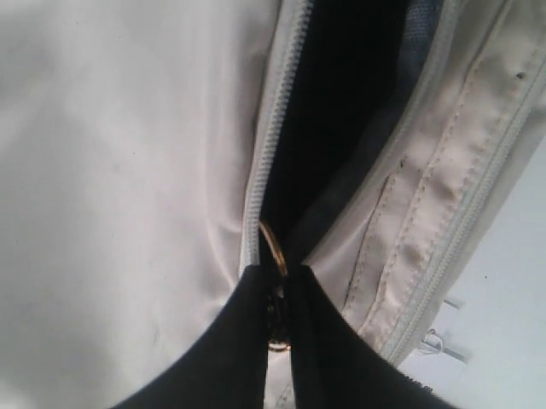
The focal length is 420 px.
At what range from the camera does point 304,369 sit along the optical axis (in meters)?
0.072

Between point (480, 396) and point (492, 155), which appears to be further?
point (480, 396)

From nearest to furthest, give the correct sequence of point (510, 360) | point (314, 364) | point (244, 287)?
point (314, 364), point (244, 287), point (510, 360)

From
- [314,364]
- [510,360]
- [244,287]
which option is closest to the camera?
[314,364]

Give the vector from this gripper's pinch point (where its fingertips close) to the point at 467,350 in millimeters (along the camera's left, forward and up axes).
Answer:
(-141, 188, -88)

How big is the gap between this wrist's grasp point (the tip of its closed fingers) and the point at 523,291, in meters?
0.243

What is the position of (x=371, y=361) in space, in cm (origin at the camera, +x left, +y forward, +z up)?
(-1.7, 7.0, -2.9)

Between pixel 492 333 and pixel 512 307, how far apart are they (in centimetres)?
2.4

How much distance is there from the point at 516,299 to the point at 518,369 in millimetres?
54

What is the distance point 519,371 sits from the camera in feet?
0.990

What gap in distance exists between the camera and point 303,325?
84 millimetres

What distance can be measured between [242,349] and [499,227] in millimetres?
261

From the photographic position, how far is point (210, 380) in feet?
0.215

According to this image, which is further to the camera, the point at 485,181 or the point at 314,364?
the point at 485,181

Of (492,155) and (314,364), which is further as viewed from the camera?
(492,155)

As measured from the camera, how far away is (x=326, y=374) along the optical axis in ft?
0.221

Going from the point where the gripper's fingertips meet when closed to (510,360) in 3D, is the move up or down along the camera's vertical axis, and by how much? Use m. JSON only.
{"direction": "down", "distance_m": 0.093}

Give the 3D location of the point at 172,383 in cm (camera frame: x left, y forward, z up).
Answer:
(1.5, 6.5, -3.0)

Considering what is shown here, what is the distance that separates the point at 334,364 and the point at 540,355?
301mm

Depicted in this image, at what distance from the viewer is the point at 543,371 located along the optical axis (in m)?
0.298

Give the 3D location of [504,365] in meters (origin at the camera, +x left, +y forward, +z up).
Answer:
(-0.167, 0.303, -0.129)

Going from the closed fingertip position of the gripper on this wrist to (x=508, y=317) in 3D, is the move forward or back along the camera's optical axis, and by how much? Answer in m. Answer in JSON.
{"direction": "forward", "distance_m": 0.175}

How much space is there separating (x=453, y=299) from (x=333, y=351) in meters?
0.261

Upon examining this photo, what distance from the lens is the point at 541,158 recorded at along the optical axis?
10.61 inches

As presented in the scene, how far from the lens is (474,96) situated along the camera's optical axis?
0.130 metres

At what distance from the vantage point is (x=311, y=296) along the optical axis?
9.5cm

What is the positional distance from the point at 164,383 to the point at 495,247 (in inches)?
10.96
